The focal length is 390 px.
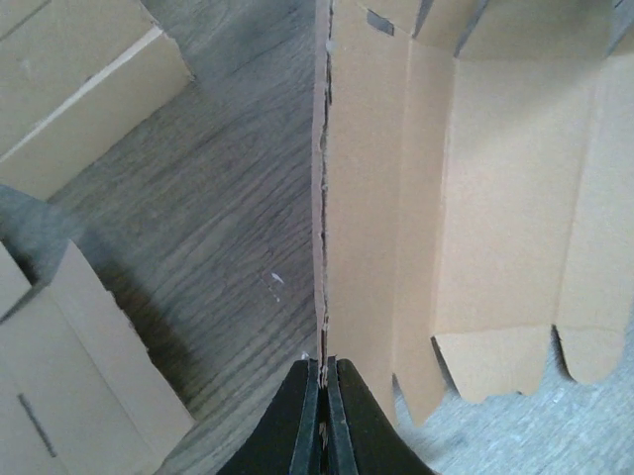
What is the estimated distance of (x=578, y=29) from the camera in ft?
0.663

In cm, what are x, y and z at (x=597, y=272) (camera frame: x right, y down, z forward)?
(18.2, 2.1, 25.3)

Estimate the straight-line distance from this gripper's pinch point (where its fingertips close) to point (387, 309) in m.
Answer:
0.110

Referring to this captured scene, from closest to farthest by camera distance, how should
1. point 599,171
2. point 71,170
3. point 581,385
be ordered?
point 599,171, point 581,385, point 71,170

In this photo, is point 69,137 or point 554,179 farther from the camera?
point 69,137

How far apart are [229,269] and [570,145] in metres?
0.253

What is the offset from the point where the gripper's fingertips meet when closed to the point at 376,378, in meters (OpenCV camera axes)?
(0.028, 0.036, 0.105)

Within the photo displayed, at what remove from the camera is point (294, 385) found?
7.7 cm

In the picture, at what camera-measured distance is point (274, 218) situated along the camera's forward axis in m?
0.323

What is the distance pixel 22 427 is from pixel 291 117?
334 mm

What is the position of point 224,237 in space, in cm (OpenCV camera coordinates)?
(-8.1, -0.2, 32.4)

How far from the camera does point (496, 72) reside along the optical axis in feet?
0.706

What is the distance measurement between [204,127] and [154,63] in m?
0.064

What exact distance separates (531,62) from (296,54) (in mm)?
216

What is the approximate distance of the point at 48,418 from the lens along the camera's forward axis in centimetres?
30.1

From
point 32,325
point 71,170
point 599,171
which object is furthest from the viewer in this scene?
point 71,170

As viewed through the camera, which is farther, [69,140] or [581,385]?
[69,140]

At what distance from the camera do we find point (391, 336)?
0.208 metres

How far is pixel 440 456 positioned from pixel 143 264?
10.74 inches

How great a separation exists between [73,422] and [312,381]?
1.015 ft

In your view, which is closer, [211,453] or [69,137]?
[211,453]

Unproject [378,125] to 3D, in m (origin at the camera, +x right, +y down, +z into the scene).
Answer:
(0.025, -0.049, 0.165)

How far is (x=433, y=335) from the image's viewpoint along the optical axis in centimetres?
25.5

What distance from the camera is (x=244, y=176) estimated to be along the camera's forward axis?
1.103ft

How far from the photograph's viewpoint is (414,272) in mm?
219

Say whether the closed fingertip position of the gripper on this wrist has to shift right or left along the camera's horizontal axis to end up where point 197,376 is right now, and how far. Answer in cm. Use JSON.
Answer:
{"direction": "left", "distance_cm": 9.6}

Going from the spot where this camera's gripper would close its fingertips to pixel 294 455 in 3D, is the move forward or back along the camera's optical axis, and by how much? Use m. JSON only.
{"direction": "back", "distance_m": 0.037}
